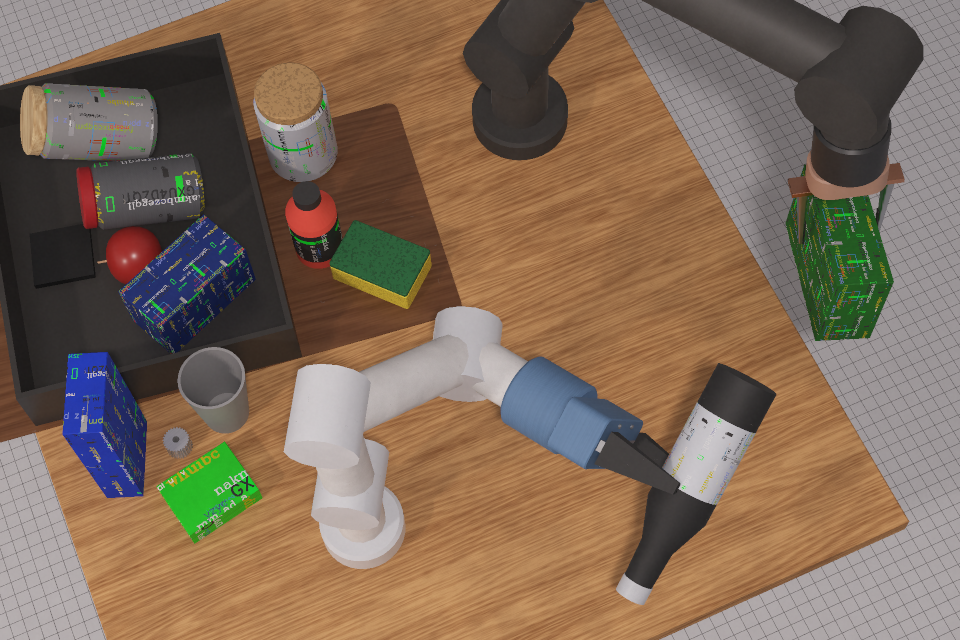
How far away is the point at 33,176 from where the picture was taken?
75.97 inches

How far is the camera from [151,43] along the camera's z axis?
201.2 cm

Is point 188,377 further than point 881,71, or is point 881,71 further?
point 188,377

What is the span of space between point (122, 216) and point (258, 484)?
33.5 centimetres

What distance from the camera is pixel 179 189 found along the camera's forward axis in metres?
1.818

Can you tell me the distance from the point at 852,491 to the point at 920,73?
128.3cm

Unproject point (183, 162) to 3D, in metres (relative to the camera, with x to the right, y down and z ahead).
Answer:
(-0.331, -0.176, 1.828)

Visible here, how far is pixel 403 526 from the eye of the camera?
1703 millimetres

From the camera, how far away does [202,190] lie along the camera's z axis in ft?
6.003

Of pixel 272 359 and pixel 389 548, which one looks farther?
pixel 272 359

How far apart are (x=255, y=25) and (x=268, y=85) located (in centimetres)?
23.2

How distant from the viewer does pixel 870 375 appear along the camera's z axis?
2.565 m

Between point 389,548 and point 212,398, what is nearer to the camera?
point 389,548

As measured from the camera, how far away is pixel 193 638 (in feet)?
5.531

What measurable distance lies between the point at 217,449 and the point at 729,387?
57.9 centimetres

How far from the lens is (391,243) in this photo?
1836 millimetres

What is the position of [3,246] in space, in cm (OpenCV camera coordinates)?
(-53.6, -8.3, 184.3)
